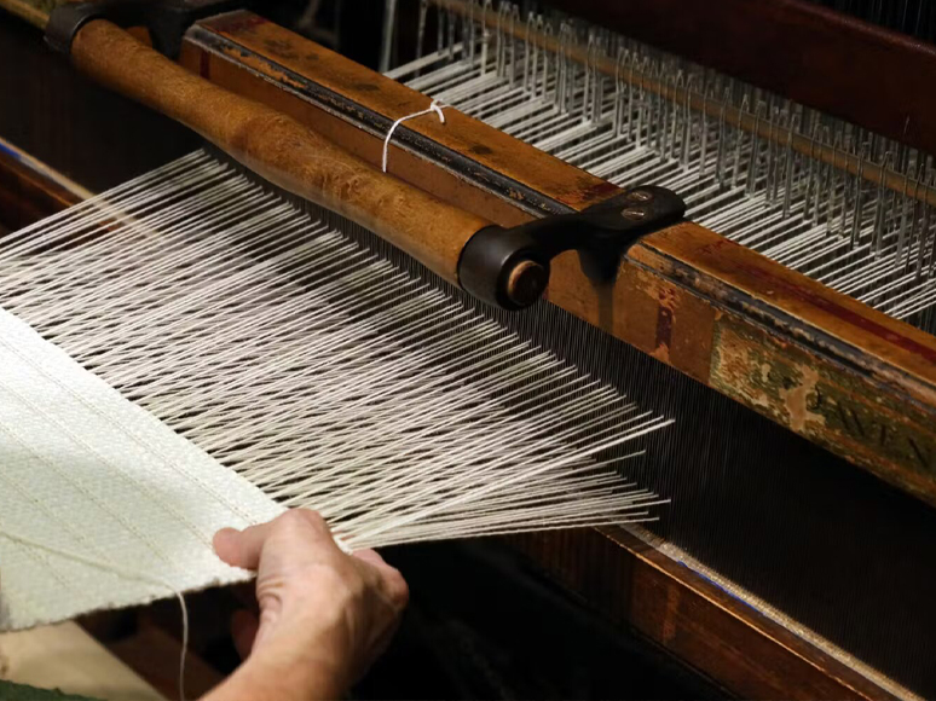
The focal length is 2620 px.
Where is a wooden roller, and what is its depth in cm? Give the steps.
Position in the image: (348, 177)
Edges: (47, 39), (606, 276)
Apparent span = sqrt((606 - 47)^2 + (276 - 39)^2) = 607 px
Physical span: about 29.0 cm
Distance from the camera = focal length * physical span / apparent span = 2620 * 29.0 / 607 = 125.2 cm
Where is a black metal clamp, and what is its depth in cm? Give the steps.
Position in the image: (546, 238)
Edges: (458, 283), (683, 201)
Apparent span = sqrt((683 - 458)^2 + (283 - 201)^2) = 239 px
Physical span: about 10.9 cm
Distance from the camera = focal length * physical span / apparent span = 2620 * 10.9 / 239 = 119.5 cm
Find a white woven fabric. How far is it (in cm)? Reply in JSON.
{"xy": [26, 451], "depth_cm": 124.0}
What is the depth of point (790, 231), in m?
1.367
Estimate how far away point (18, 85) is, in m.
1.658
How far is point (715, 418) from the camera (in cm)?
124.9
